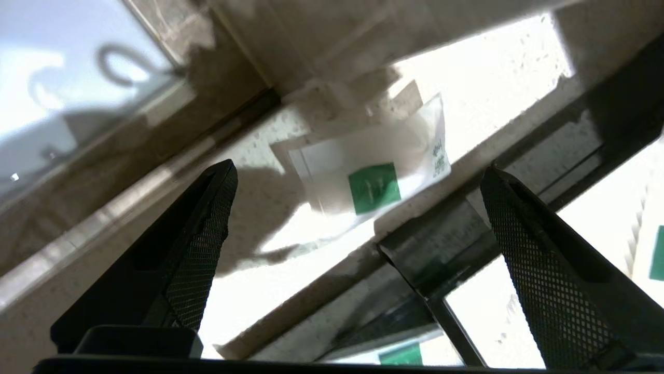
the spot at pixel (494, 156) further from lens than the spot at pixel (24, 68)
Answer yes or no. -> no
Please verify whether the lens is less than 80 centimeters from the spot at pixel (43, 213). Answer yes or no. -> yes
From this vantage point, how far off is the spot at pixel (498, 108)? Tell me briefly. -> From where the picture was taken, the spot at pixel (498, 108) is about 21.7 centimeters away.
